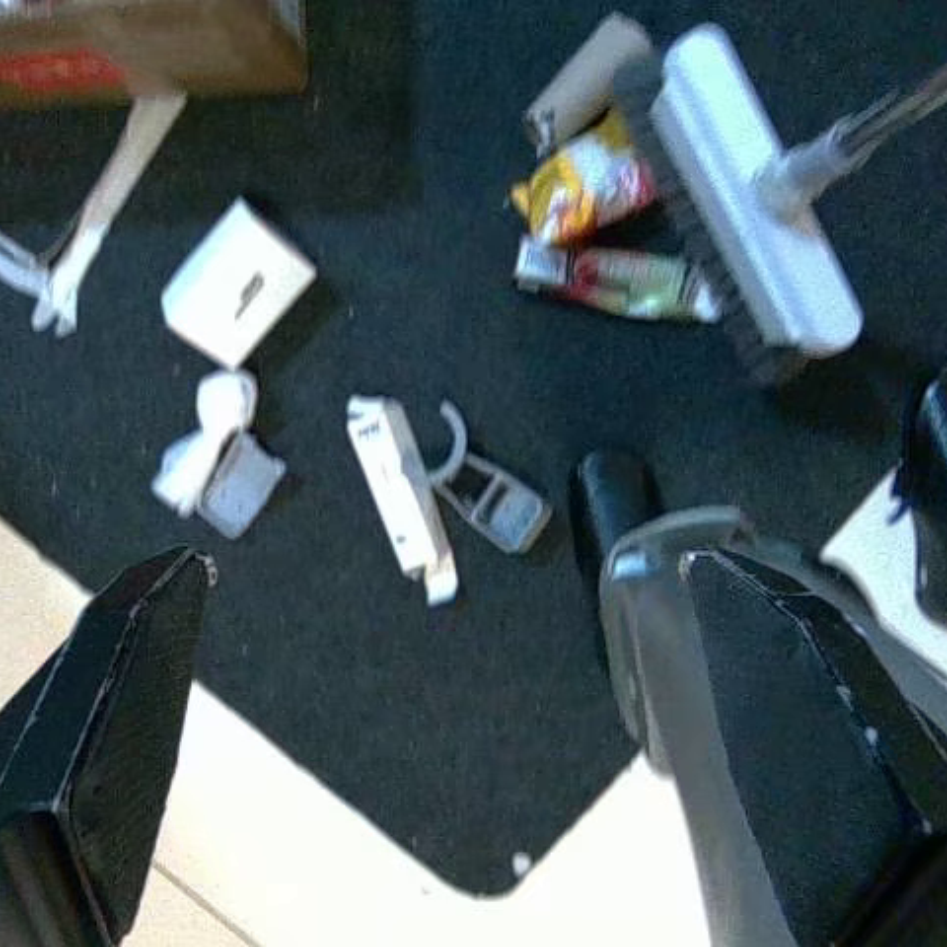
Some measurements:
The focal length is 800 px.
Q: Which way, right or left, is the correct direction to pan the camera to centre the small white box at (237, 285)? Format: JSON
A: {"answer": "left"}
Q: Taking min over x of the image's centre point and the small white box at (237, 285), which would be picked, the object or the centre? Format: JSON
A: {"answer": "the object"}
